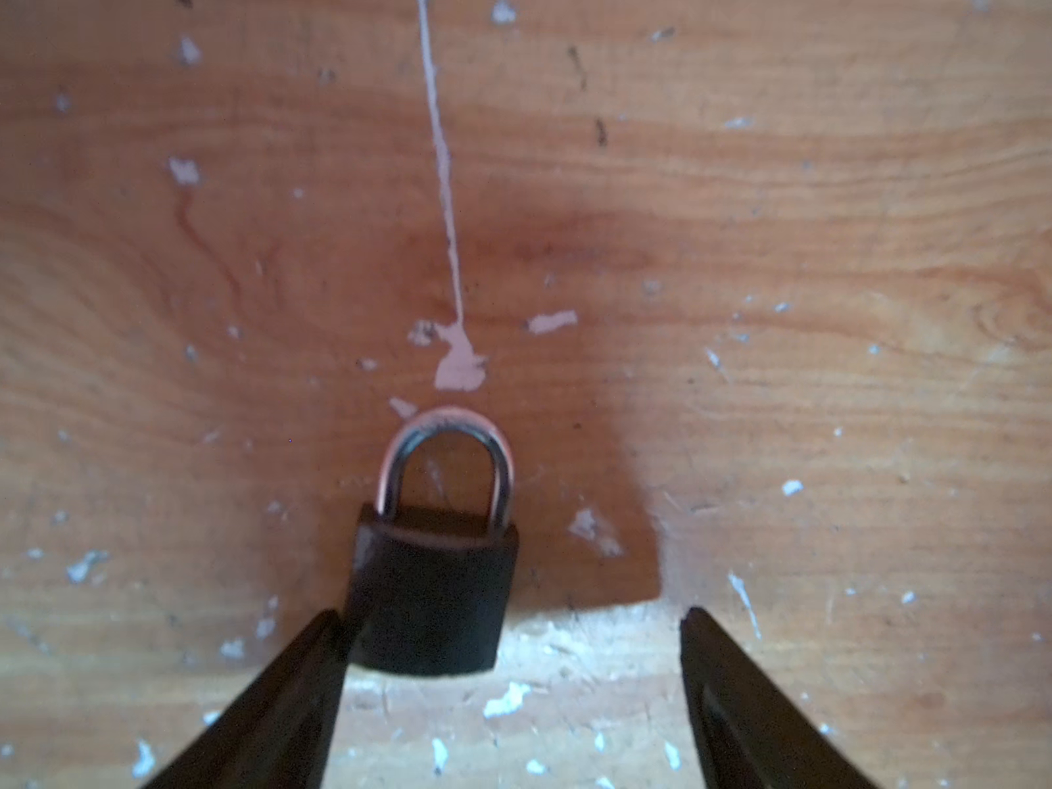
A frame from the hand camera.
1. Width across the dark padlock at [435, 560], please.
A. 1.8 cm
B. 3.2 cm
B.
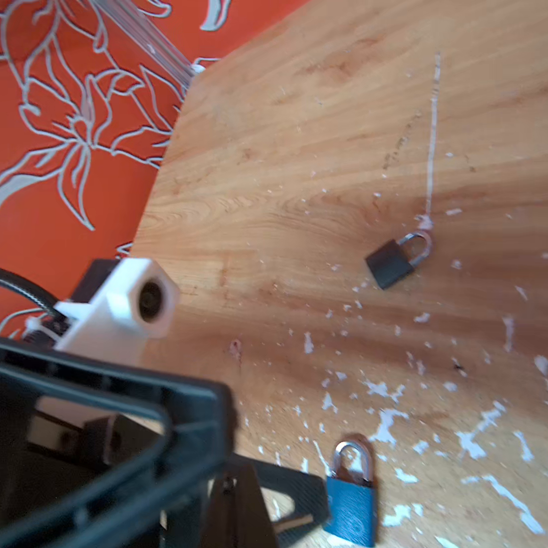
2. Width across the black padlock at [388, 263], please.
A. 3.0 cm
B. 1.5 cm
A.
